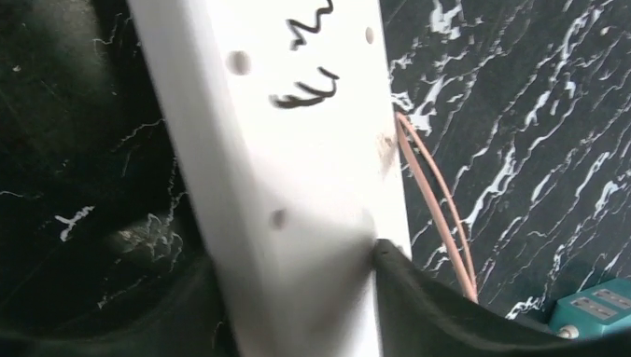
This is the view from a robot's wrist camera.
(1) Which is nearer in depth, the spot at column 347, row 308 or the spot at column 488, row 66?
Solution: spot at column 347, row 308
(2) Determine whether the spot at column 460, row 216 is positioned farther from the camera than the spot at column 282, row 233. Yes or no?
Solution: yes
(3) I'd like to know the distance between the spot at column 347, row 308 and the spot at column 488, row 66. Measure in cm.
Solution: 18.1
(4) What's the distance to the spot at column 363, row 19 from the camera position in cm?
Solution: 13.0
